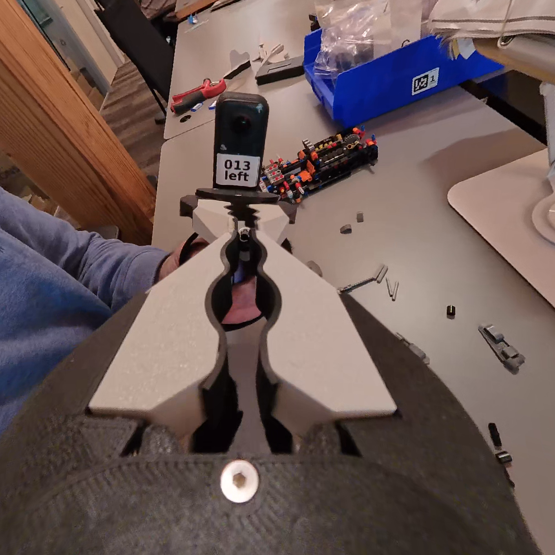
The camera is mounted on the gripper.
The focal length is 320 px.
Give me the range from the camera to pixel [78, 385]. 6.4 centimetres
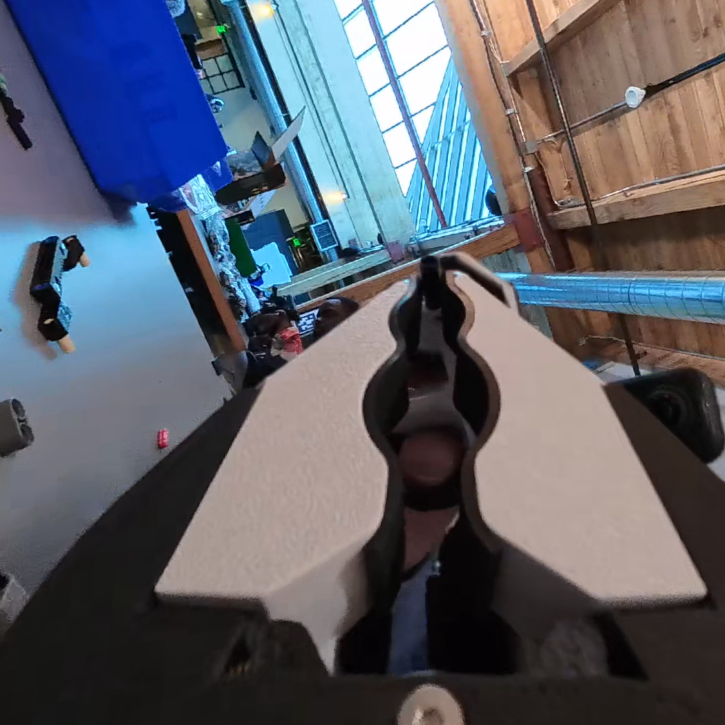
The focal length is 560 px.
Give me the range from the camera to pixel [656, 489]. 7.2 centimetres
